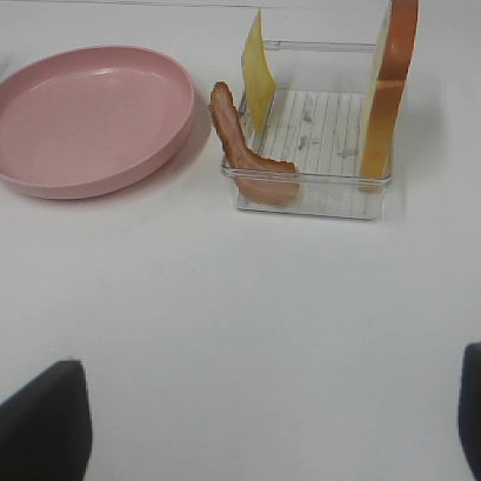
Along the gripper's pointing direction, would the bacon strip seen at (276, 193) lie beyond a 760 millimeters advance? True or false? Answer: false
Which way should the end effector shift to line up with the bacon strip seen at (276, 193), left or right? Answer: right
